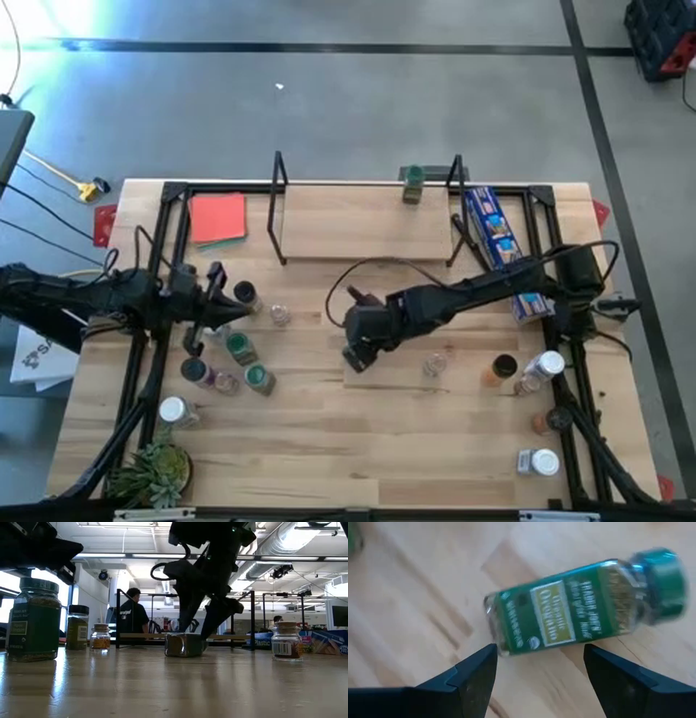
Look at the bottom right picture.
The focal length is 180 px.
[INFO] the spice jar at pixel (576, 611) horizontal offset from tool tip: 0.018m to the right.
